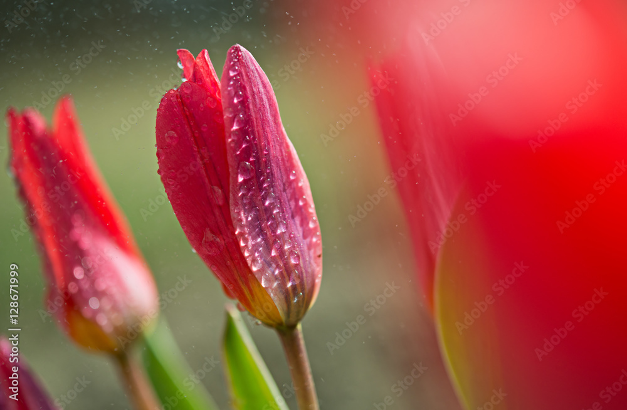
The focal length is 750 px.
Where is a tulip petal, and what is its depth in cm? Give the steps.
Position in the image: (268, 190)
Edges: (236, 45), (296, 321)
Size in the image = sqrt((296 - 236)^2 + (321 - 45)^2) = 282 px
Real size ≈ 4.8 cm
Depth = focal length * real size / size in the image = 750 * 4.8 / 282 = 12.8 cm
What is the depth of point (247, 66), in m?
0.120
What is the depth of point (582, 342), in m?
0.126
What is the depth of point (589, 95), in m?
0.118
